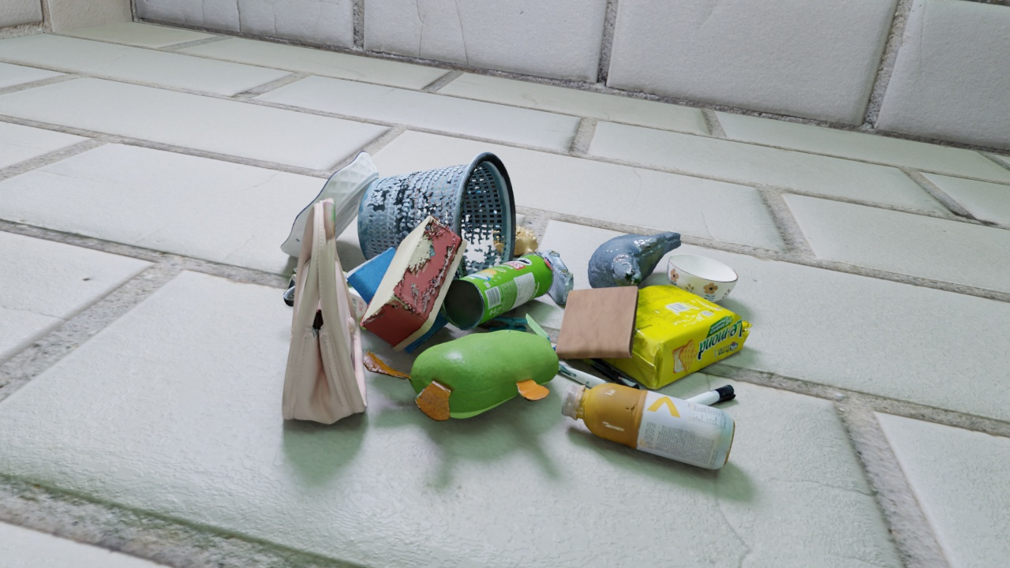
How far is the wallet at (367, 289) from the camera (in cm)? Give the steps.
Opposite edges: (367, 260), (427, 340)
Real span ≈ 13.6 cm
Span in the image = √((427 - 367)² + (340 - 260)²) = 100 px
Focal length ≈ 720 px
Distance = focal length × real span / span in the image = 720 × 13.6 / 100 = 97.9 cm
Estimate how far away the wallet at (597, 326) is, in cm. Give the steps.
Opposite edges: (561, 323), (635, 323)
Real span ≈ 9.9 cm
Span in the image = 635 - 561 = 74 px
Distance = focal length × real span / span in the image = 720 × 9.9 / 74 = 96.3 cm
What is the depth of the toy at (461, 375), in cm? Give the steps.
Opposite edges: (371, 371), (546, 334)
Real span ≈ 21.2 cm
Span in the image = √((546 - 371)² + (371 - 334)²) = 179 px
Distance = focal length × real span / span in the image = 720 × 21.2 / 179 = 85.3 cm
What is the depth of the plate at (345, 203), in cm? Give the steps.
Opposite edges: (373, 161), (291, 256)
Real span ≈ 20.1 cm
Span in the image = √((373 - 291)² + (256 - 161)²) = 125 px
Distance = focal length × real span / span in the image = 720 × 20.1 / 125 = 115.8 cm
